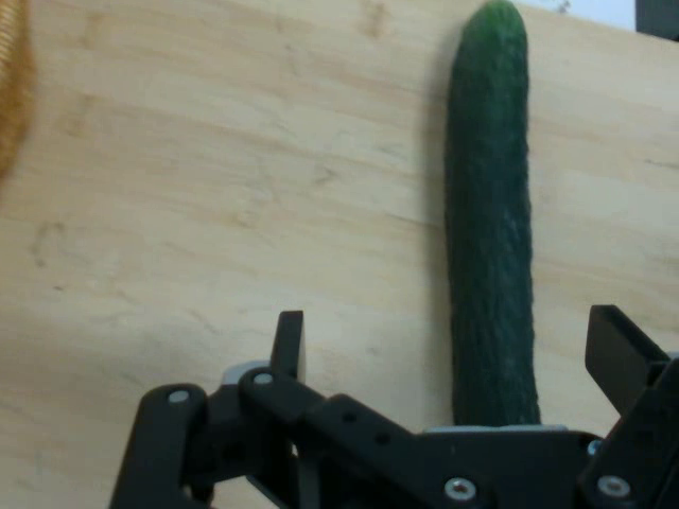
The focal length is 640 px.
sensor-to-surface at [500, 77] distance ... 29.5 cm.
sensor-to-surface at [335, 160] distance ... 31.8 cm.
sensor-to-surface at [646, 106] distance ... 34.0 cm.
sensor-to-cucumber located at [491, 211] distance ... 27.9 cm.
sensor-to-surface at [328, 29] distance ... 34.1 cm.
